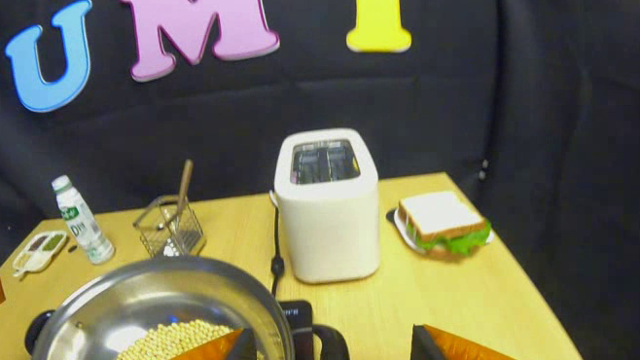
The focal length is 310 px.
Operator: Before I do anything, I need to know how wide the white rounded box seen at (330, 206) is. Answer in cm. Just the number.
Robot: 11
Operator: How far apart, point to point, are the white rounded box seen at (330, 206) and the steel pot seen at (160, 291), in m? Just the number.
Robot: 0.22
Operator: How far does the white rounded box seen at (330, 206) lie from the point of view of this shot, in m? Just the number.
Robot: 0.34
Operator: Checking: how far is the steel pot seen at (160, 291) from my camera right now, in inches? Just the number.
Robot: 12
